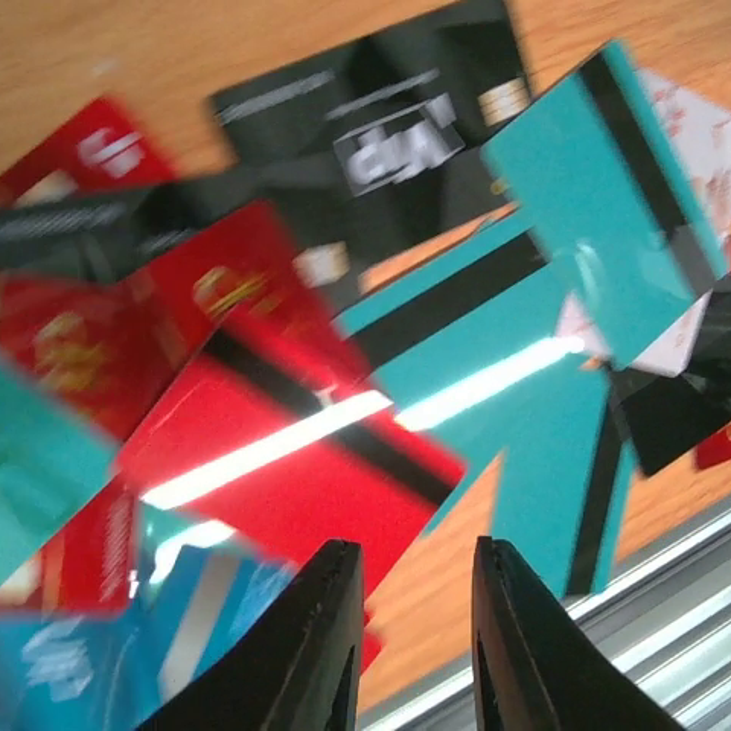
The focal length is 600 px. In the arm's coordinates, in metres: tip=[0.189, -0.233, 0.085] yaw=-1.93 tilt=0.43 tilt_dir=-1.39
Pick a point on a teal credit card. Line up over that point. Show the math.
Teal credit card: at (457, 338)
Going straight down, the gripper lands at: (320, 424)
Error right in the image ≈ 0.041 m
Error up in the image ≈ 0.021 m
Image right, in the arm's axes = (cos(yaw), sin(yaw)) = (cos(-1.93), sin(-1.93)) = (-0.352, -0.936)
Image up, in the arm's axes = (-sin(yaw), cos(yaw)) = (0.936, -0.352)
Move = error right × image right + error up × image up = 0.041 × (-0.352, -0.936) + 0.021 × (0.936, -0.352) = (0.005, -0.046) m
Target = tip + move = (0.189, -0.233) + (0.005, -0.046) = (0.194, -0.279) m
Length of the move = √(0.005² + (-0.046)²) = 0.046 m
Lined up to begin with (within 0.02 m)? 0.046 ≥ 0.02, so no
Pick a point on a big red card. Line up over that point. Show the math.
Big red card: at (99, 151)
Going straight down, the gripper lands at: (320, 424)
Error right in the image ≈ -0.048 m
Error up in the image ≈ 0.070 m
Image right, in the arm's axes = (cos(yaw), sin(yaw)) = (cos(-1.93), sin(-1.93)) = (-0.352, -0.936)
Image up, in the arm's axes = (-sin(yaw), cos(yaw)) = (0.936, -0.352)
Move = error right × image right + error up × image up = -0.048 × (-0.352, -0.936) + 0.070 × (0.936, -0.352) = (0.082, 0.020) m
Target = tip + move = (0.189, -0.233) + (0.082, 0.020) = (0.271, -0.213) m
Length of the move = √(0.082² + 0.020²) = 0.084 m
Lined up to begin with (within 0.02 m)? 0.084 ≥ 0.02, so no
